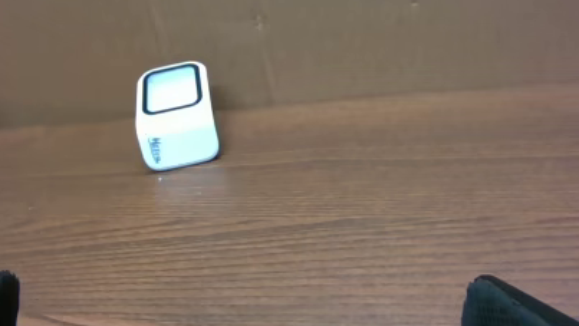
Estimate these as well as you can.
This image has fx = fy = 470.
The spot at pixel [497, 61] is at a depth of 57.1 cm.
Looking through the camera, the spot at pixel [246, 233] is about 41.5 cm away.
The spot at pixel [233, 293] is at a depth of 35.5 cm.
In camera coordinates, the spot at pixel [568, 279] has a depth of 32.6 cm.
